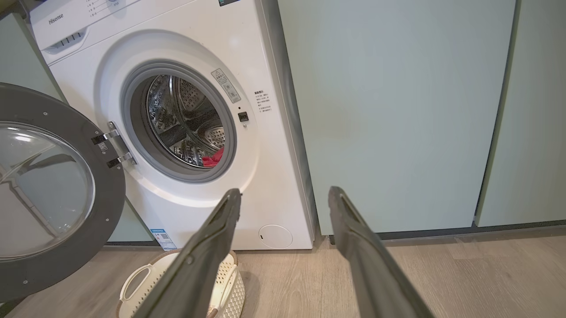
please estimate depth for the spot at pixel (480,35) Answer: 376 mm, roughly.
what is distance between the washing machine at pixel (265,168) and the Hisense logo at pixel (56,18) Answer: Around 633 mm, point to point.
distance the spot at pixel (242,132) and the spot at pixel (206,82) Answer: roughly 144 mm
